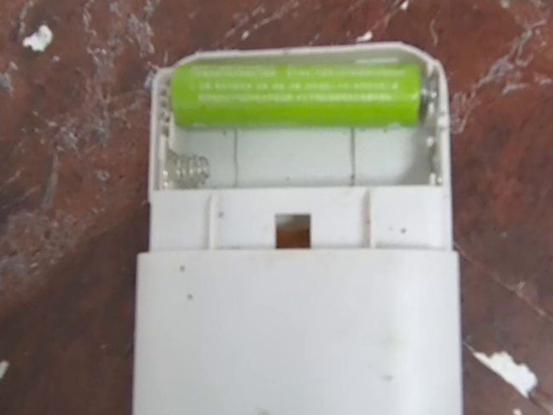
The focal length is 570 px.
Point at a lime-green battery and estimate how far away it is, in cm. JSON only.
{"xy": [247, 95], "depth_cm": 9.9}
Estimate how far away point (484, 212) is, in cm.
10.5
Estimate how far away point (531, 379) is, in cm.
10.1
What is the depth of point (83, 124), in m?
0.118
